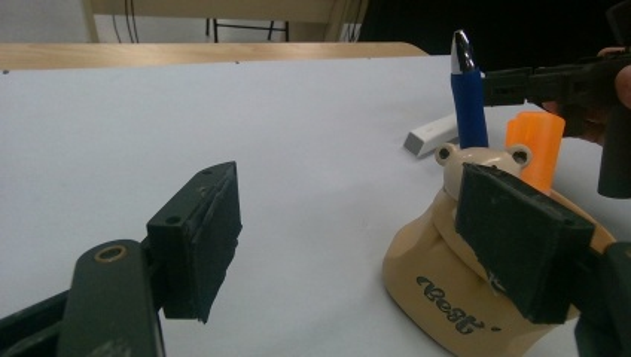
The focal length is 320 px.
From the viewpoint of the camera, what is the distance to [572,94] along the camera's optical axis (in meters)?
0.22

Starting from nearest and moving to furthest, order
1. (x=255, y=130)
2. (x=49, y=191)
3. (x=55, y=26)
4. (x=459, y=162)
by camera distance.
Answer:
(x=459, y=162), (x=49, y=191), (x=255, y=130), (x=55, y=26)

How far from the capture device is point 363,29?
1485 mm

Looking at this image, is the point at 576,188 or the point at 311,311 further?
the point at 576,188

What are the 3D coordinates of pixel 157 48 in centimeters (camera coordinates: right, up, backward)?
(-19.5, 16.1, -39.5)

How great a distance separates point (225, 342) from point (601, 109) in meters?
0.30

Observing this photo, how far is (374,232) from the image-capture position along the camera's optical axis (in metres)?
0.22

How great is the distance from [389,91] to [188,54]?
255 mm

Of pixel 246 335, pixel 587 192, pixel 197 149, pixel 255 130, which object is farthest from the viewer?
pixel 587 192

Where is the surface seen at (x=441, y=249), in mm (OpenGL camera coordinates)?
(58, -32, -148)

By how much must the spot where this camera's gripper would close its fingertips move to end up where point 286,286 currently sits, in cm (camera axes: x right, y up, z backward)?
(-2.6, -5.8, -6.7)

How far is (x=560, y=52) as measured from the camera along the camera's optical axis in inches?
34.02

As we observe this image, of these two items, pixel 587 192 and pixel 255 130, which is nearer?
pixel 255 130

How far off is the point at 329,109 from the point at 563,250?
287mm

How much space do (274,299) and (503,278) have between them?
0.12 m

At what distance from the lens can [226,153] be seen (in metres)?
0.25

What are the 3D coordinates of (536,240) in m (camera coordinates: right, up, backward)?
(0.048, -0.013, -0.069)

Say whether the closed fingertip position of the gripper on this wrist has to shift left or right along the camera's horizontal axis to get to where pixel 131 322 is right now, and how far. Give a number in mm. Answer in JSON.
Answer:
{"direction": "left", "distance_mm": 38}

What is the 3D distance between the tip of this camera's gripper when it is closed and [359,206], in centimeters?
13.0

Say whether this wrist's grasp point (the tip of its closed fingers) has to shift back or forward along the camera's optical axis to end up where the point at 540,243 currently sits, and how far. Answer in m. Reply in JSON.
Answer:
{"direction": "back", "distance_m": 0.043}

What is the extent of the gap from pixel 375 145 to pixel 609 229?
21.8 cm

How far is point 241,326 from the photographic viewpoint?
0.16 metres

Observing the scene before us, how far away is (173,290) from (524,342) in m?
0.15

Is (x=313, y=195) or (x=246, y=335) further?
(x=313, y=195)

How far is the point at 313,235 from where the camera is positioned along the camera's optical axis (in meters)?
0.21

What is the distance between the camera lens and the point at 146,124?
0.26 m

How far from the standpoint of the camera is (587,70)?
0.22m
